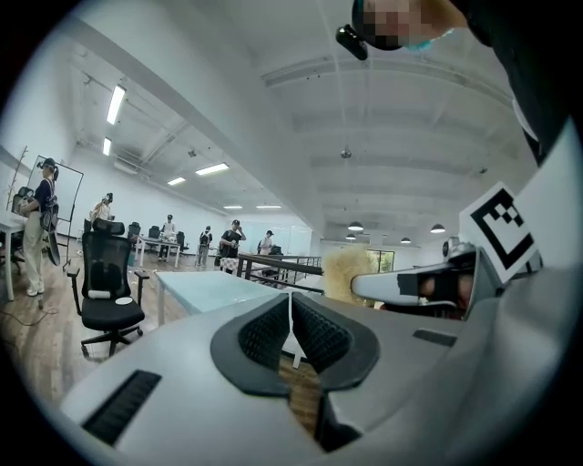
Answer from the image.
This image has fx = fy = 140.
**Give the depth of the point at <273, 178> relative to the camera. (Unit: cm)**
approximately 213.0 cm

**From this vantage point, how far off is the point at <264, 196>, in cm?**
approximately 539.7 cm

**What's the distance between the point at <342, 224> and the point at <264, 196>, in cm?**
approximately 391.6 cm

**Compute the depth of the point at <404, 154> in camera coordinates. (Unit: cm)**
approximately 242.2 cm

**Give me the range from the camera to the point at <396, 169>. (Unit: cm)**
approximately 295.8 cm

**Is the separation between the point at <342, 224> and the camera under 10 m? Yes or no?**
yes

